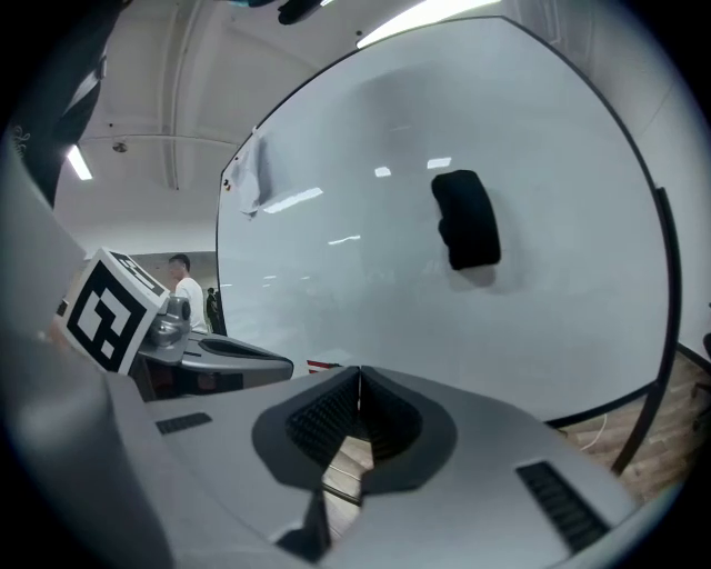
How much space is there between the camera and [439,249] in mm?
202

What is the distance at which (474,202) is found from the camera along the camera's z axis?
0.148m

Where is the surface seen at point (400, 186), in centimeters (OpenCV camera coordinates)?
(6.2, -14.4, 22.1)

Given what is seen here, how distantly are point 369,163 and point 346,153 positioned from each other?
6.1 centimetres

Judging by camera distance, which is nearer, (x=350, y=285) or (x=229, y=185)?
(x=350, y=285)

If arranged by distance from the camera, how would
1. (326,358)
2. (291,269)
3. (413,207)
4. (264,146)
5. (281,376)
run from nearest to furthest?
1. (281,376)
2. (413,207)
3. (326,358)
4. (291,269)
5. (264,146)

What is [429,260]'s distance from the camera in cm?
20.9

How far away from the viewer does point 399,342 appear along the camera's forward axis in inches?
9.16

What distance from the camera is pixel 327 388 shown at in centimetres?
7.0

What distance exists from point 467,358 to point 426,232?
0.176 metres

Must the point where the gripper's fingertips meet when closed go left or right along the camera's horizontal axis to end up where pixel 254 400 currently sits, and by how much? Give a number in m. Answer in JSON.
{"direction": "left", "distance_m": 0.034}

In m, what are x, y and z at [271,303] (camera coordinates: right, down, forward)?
(-0.210, 0.048, 0.380)

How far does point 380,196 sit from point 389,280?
0.425ft

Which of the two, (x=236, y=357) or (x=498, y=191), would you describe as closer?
(x=236, y=357)

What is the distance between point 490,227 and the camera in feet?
0.468

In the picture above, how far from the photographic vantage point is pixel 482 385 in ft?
0.572

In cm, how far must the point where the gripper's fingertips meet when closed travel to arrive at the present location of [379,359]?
16.1

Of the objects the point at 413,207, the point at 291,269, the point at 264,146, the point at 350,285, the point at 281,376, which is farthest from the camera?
the point at 264,146

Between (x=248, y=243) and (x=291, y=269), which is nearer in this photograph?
(x=291, y=269)

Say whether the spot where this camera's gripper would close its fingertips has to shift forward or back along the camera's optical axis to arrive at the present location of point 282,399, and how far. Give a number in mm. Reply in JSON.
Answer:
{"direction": "back", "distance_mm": 50}

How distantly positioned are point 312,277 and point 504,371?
1.108 feet

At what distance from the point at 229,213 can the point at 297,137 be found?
39.3 cm

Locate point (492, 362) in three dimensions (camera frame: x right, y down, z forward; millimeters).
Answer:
(174, 102, 170)

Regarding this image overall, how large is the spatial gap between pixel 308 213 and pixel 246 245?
10.63 inches

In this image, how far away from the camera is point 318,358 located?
0.312 metres

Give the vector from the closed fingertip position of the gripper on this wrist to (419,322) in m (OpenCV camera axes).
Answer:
(0.091, 0.000, 0.111)

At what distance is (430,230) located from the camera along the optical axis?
0.676 feet
